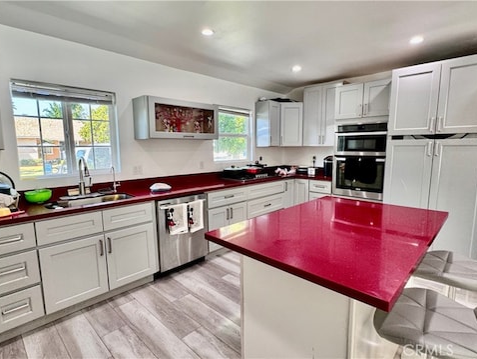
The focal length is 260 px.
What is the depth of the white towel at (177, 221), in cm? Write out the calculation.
Opposite edges: (176, 204), (176, 234)
Physical size ~ 31.2 cm
Size in pixels = 234 - 204 = 30 px
Depth = focal length * physical size / size in pixels = 260 * 31.2 / 30 = 270.4 cm
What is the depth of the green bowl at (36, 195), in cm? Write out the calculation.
Opposite edges: (24, 197), (52, 193)
Physical size ~ 24.3 cm
Size in pixels = sqrt((52 - 24)**2 + (197 - 193)**2) = 28 px
Depth = focal length * physical size / size in pixels = 260 * 24.3 / 28 = 225.6 cm
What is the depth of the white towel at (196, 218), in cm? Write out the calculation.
Opposite edges: (195, 200), (196, 231)
Physical size ~ 33.8 cm
Size in pixels = sqrt((196 - 195)**2 + (231 - 200)**2) = 31 px
Depth = focal length * physical size / size in pixels = 260 * 33.8 / 31 = 283.5 cm
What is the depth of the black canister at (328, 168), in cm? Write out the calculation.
Opposite edges: (328, 155), (327, 177)
Physical size ~ 33.9 cm
Size in pixels = sqrt((328 - 327)**2 + (177 - 155)**2) = 22 px
Depth = focal length * physical size / size in pixels = 260 * 33.9 / 22 = 400.6 cm
